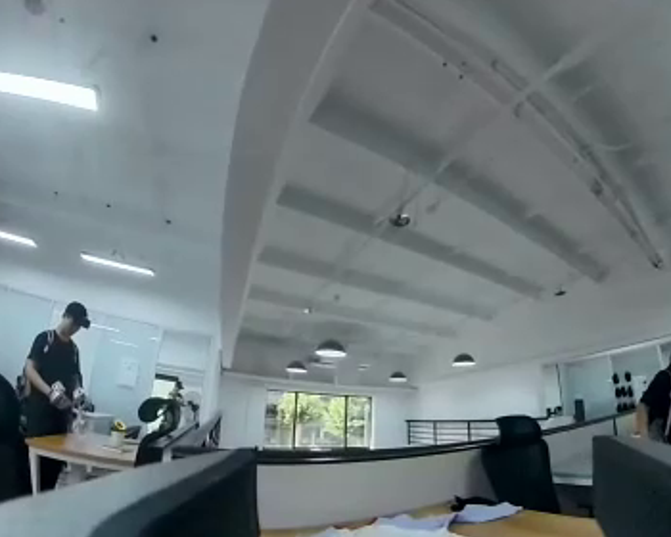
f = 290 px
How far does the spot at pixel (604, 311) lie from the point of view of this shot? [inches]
156.1 in
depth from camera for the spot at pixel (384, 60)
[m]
2.123 m
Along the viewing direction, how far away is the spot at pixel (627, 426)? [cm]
186.8 cm
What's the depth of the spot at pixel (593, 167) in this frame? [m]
2.002 m
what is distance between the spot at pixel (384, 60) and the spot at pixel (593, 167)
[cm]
212.5 cm
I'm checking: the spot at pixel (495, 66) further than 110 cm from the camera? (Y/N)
Y
